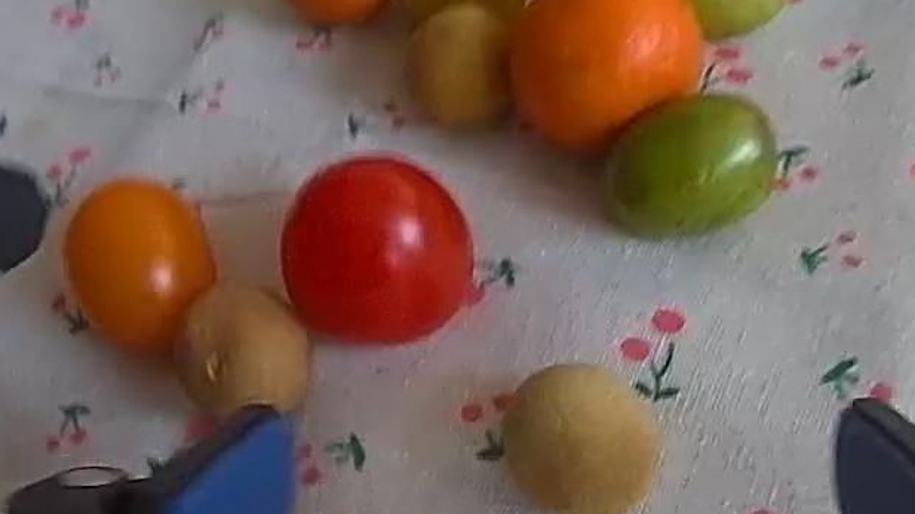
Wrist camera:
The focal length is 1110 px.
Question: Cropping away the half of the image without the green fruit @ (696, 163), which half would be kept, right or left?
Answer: right

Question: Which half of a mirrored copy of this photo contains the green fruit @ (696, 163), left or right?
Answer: left

